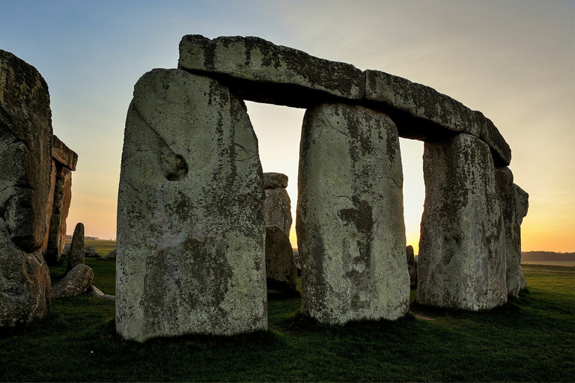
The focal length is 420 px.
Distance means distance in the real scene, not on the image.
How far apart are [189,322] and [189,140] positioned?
222 centimetres

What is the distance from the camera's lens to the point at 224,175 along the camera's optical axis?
5.31m

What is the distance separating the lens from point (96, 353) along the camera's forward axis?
179 inches

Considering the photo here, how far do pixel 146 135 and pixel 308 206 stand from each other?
8.12 feet

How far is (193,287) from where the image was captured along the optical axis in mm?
4977

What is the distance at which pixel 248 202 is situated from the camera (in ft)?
17.6

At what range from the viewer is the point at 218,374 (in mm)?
4152

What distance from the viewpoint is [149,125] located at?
17.2 ft

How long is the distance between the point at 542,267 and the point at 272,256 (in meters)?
22.7

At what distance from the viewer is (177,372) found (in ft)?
13.6

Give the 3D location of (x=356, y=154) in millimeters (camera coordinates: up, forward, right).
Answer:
(566, 6375, 1058)

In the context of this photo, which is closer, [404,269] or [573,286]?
[404,269]

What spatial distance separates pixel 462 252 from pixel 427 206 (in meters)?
1.14

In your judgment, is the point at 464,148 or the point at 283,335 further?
the point at 464,148

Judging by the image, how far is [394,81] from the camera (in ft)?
22.5

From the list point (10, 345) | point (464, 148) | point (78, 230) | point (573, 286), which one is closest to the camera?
point (10, 345)

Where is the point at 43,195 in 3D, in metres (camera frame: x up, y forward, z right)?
(-0.06, 5.90, -3.46)

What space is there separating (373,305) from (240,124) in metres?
3.26

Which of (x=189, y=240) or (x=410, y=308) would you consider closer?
(x=189, y=240)

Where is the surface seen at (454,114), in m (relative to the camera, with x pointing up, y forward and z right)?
(1.42, 7.71, 3.08)

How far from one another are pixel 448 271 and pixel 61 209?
43.7 ft

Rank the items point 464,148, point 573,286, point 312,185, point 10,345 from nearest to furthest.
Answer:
point 10,345, point 312,185, point 464,148, point 573,286

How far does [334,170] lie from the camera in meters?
6.18
